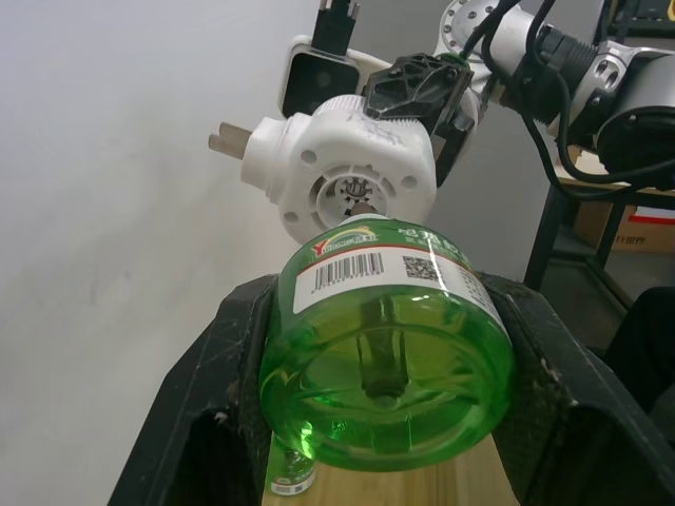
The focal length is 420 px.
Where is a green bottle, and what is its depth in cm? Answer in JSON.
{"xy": [360, 408], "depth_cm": 7.2}
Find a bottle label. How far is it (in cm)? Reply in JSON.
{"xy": [381, 253], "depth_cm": 6.9}
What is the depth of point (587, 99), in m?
0.262
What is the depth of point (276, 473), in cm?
32.8
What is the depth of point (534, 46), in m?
0.261
